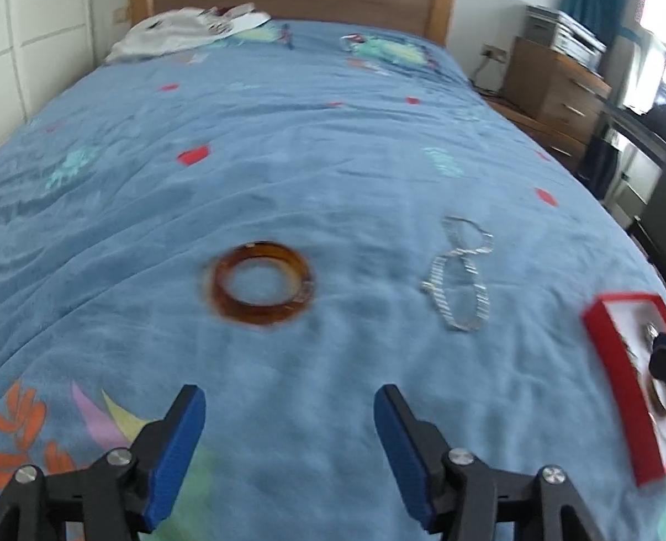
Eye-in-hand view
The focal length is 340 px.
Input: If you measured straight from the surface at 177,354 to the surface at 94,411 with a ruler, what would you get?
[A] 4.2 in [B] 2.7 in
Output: [B] 2.7 in
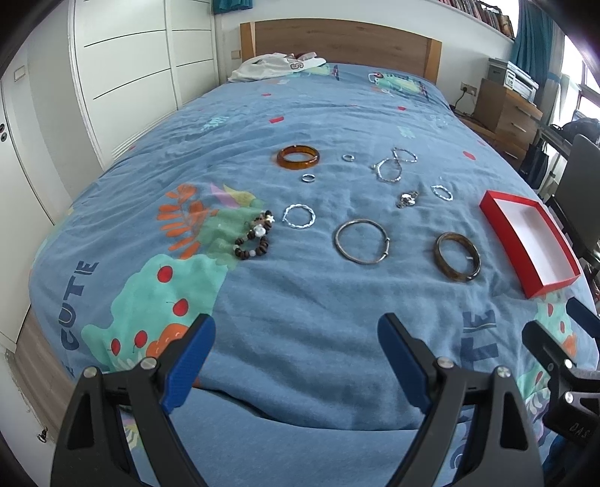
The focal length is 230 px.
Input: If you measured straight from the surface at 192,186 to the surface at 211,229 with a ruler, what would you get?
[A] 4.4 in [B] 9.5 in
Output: [A] 4.4 in
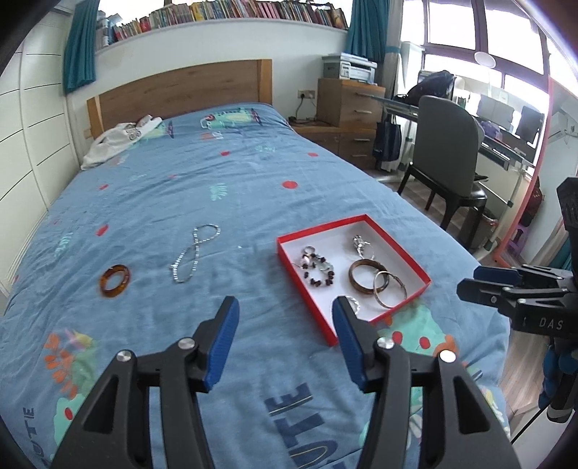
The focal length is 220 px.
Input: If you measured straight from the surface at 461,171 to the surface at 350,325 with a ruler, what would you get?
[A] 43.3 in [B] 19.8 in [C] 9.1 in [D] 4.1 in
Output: [A] 43.3 in
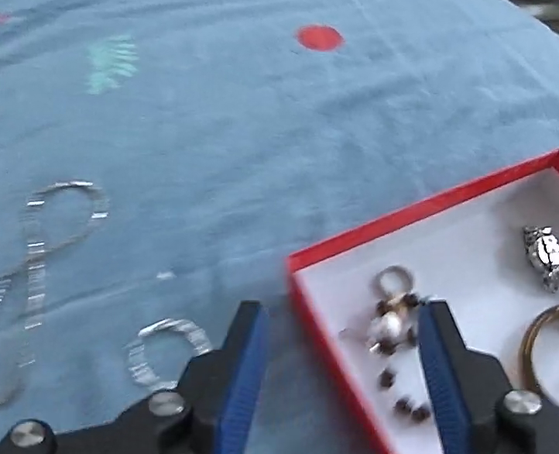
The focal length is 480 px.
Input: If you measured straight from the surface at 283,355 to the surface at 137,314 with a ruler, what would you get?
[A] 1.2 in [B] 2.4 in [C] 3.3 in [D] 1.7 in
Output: [C] 3.3 in
